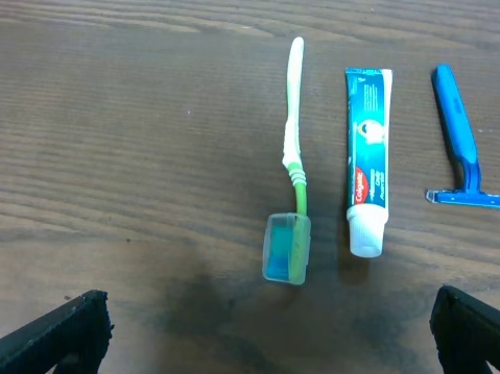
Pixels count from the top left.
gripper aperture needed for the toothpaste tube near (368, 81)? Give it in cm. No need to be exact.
2 cm.
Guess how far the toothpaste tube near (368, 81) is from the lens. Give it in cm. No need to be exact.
23 cm.
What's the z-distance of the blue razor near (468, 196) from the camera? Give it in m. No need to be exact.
0.19 m.
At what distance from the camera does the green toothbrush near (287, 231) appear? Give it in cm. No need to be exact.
18 cm.
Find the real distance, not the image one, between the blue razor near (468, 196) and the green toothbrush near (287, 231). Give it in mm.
107 mm.
